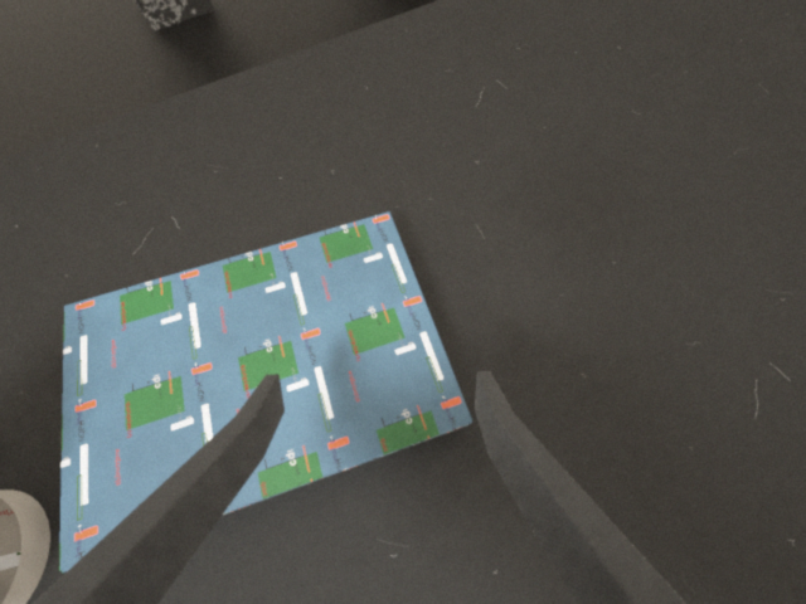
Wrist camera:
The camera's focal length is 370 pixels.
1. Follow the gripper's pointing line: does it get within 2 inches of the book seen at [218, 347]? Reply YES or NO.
NO
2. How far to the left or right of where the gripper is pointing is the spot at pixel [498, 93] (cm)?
About 8.9 centimeters to the right.
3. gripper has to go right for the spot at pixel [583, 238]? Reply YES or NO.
YES
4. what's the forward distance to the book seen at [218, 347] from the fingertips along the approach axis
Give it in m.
Around 0.052 meters forward.
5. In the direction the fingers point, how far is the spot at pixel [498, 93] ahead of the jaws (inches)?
8.7 inches ahead.
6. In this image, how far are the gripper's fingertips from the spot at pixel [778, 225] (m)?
approx 0.296 meters
